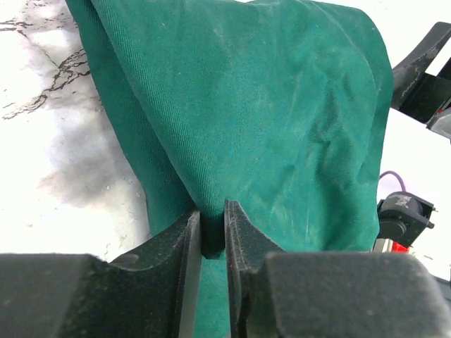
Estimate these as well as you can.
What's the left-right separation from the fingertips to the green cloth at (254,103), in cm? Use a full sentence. The side-to-side move that centers the gripper on the green cloth at (254,103) is 2.5 cm to the right.
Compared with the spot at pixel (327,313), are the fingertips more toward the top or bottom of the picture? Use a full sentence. The fingertips are nearer the top of the picture than the spot at pixel (327,313).
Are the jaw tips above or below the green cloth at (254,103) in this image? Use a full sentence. The jaw tips appear below the green cloth at (254,103) in the image.
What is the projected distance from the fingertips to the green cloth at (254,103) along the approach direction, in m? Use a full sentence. The approach depth from the fingertips to the green cloth at (254,103) is about 0.069 m.
